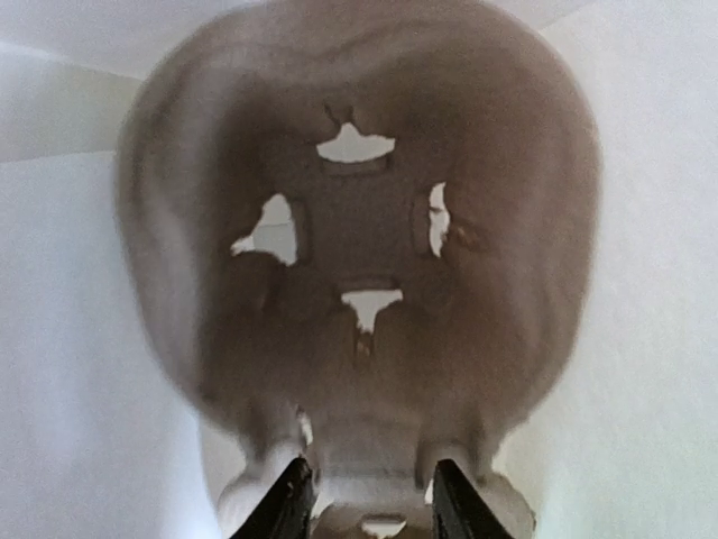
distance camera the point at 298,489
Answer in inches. About 3.1 in.
